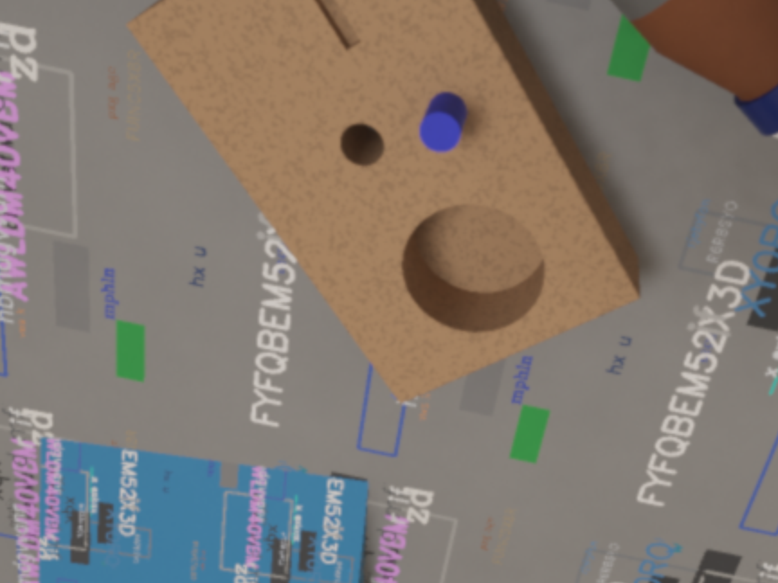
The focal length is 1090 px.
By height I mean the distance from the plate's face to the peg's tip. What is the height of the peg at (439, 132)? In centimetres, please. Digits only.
1.9
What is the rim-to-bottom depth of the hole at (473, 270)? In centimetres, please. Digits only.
2.9
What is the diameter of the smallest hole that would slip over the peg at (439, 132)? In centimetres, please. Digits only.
1.2
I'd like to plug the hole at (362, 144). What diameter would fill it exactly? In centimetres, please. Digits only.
1.4
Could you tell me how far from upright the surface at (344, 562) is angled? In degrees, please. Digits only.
72
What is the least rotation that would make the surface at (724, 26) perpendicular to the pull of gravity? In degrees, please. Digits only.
17
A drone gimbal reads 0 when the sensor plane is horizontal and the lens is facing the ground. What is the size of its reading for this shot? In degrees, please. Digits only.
30
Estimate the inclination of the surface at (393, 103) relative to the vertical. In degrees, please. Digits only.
90
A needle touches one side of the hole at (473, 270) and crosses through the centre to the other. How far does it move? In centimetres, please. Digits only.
4.9
